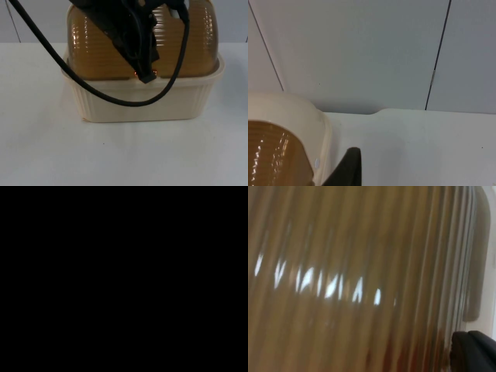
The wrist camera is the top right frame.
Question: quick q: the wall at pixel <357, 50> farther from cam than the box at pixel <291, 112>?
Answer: Yes

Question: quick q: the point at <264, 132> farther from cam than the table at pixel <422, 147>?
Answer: No

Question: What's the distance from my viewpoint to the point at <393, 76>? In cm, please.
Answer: 58.1 cm

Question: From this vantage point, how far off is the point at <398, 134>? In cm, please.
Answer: 60.3 cm

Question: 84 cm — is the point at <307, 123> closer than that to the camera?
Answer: Yes

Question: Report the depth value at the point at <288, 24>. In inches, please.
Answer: 19.8 in

